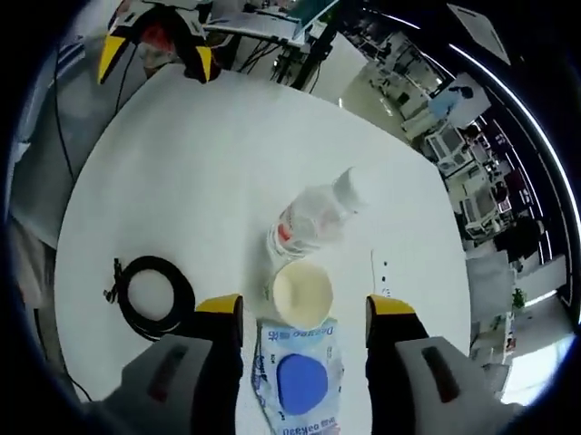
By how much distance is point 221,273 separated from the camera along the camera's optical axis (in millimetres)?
223

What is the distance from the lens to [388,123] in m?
2.765

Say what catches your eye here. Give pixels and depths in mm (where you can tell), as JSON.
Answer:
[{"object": "paper cup", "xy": [303, 292], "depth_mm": 190}, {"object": "desk", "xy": [226, 154], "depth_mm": 299}, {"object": "blue-and-white wipes packet", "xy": [299, 375], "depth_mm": 187}, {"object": "water bottle", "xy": [313, 216]}, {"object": "coiled black cable", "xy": [156, 294]}]

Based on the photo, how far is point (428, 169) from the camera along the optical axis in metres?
0.694

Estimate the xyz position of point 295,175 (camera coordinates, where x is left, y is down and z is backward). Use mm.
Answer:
(10, -65, -343)

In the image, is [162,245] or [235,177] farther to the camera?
[235,177]

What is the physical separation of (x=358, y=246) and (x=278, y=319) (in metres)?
0.192

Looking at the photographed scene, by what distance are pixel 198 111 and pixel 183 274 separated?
12.02 inches

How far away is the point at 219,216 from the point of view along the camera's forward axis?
25.3 centimetres

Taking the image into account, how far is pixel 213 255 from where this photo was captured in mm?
229

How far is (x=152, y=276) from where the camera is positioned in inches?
7.01

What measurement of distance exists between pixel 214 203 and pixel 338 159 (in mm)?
282

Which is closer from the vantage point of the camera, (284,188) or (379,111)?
(284,188)

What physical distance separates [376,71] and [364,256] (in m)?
4.797

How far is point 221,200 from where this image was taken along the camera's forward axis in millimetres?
264

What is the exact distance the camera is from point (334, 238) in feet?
0.576

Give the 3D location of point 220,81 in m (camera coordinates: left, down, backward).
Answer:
(0.205, -0.332, -0.372)
